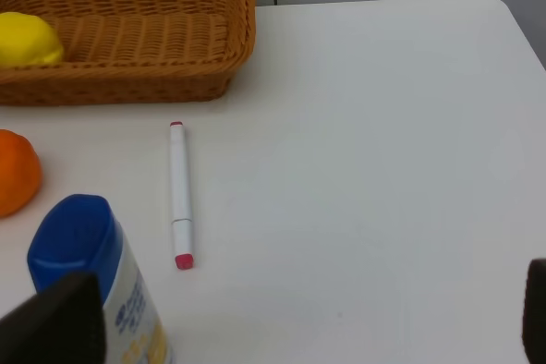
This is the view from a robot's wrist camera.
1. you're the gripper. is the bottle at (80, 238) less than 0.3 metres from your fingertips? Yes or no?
yes
